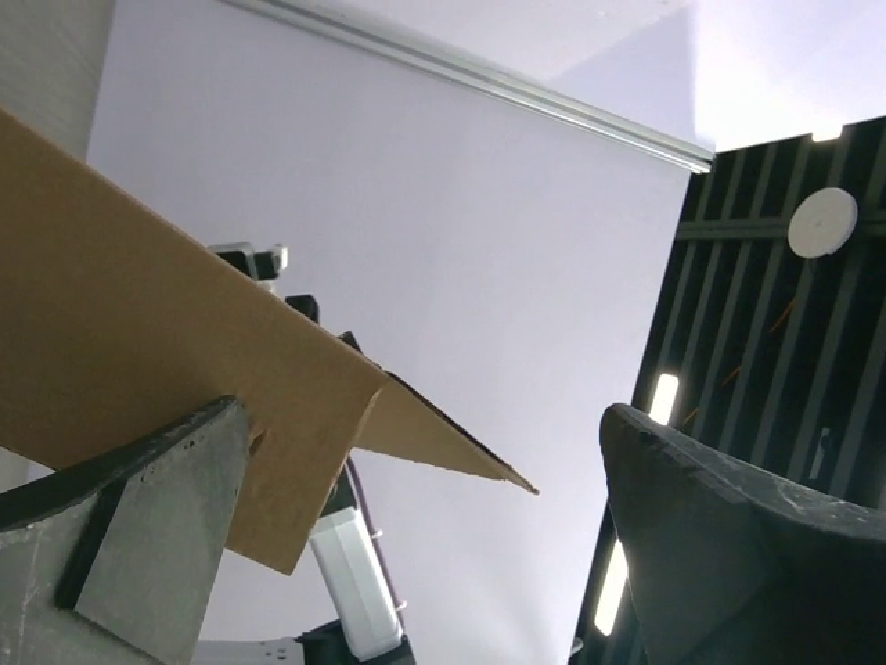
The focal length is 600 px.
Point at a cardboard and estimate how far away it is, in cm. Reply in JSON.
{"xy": [47, 319], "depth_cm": 13.0}
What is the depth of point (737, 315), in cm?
210.8
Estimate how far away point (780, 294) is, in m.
1.965
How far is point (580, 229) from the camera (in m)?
0.967
